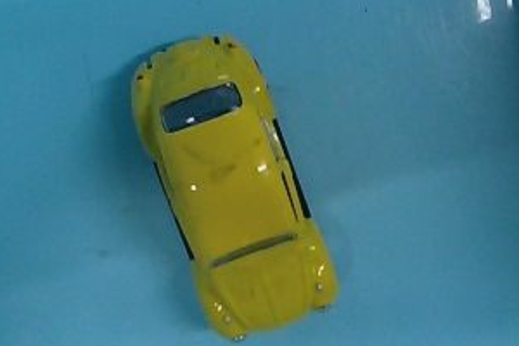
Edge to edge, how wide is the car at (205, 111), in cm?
My estimate is 4.4 cm.
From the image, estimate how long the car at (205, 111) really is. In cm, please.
About 10.4 cm.
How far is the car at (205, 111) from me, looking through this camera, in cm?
Roughly 26.7 cm.
